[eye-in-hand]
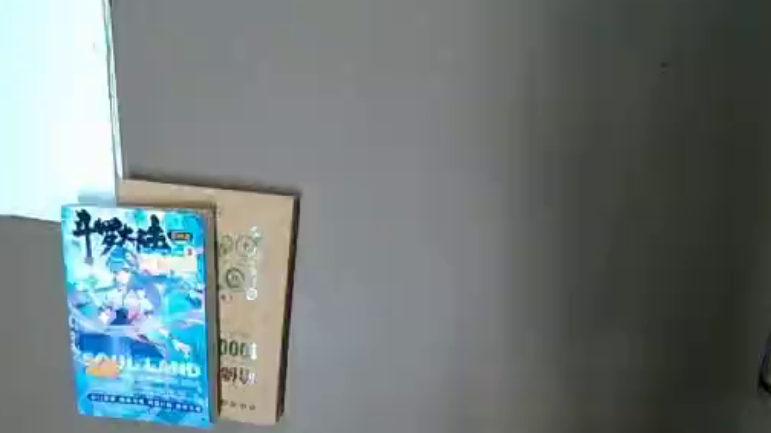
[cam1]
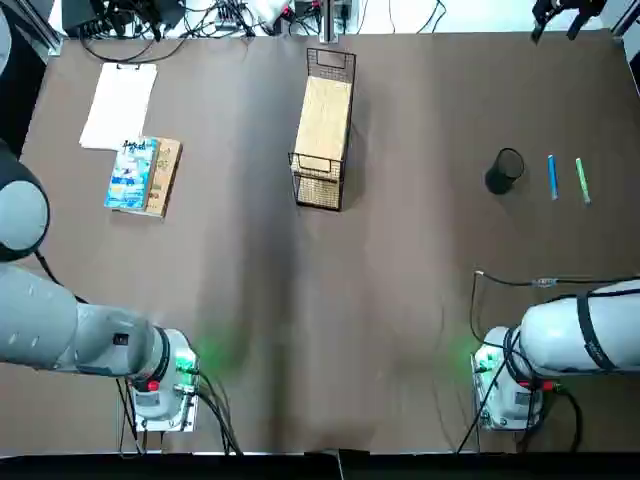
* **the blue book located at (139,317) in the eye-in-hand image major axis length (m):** 0.212
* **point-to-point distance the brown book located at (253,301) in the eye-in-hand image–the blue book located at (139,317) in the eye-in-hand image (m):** 0.108
